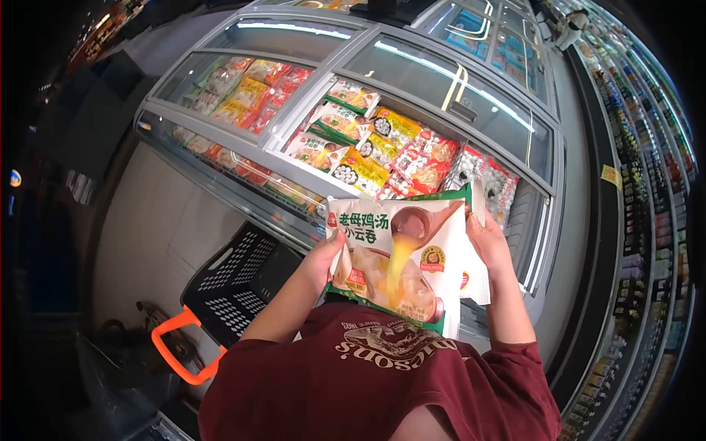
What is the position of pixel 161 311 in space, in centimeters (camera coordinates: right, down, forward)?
(-133.4, 54.9, 104.8)

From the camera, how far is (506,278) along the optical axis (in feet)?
0.812

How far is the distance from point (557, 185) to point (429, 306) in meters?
0.647

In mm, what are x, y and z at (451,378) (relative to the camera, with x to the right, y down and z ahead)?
(95, 146, 177)

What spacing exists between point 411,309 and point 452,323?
0.052 meters

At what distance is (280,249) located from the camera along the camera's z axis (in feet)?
4.062

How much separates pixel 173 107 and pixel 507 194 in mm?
1348

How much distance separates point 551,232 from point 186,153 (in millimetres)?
1258

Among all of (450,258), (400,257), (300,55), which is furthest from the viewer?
(300,55)

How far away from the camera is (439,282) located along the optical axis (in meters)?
0.225

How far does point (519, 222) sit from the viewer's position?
2.410ft

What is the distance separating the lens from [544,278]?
1.458 feet

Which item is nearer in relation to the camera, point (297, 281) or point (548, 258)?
point (297, 281)

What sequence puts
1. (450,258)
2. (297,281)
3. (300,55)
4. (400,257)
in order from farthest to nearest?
(300,55) > (297,281) > (400,257) > (450,258)

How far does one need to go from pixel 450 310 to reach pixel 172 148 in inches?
41.38

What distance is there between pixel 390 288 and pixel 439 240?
8.3 cm

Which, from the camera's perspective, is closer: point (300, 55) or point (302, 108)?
point (302, 108)

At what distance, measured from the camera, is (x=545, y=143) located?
553 millimetres

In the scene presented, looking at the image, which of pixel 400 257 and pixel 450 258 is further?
pixel 400 257

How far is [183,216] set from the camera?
4.230ft

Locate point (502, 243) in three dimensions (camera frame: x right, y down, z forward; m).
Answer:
(0.188, 0.017, 0.251)

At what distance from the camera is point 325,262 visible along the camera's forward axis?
1.109 feet

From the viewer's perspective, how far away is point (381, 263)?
0.889 ft
